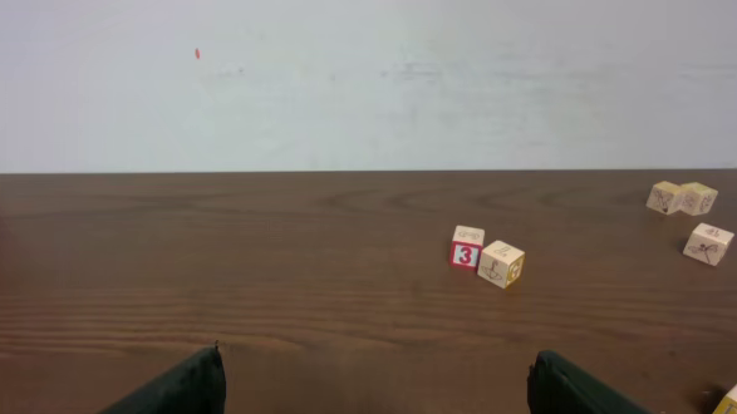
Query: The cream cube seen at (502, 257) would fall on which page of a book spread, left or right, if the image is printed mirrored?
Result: Left.
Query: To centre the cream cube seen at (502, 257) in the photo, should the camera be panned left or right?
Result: Right.
